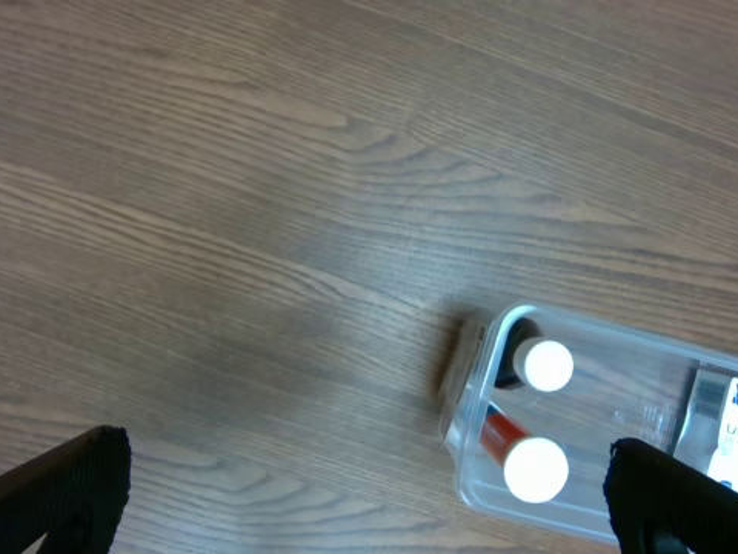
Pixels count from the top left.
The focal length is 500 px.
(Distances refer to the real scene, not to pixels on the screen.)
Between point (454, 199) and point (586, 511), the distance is 28 cm.
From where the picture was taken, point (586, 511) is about 41 cm away.
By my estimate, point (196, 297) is 38 cm from the camera.
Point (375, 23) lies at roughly 40 cm from the camera.
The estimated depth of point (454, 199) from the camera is 40 cm.
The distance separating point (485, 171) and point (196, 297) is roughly 25 cm.
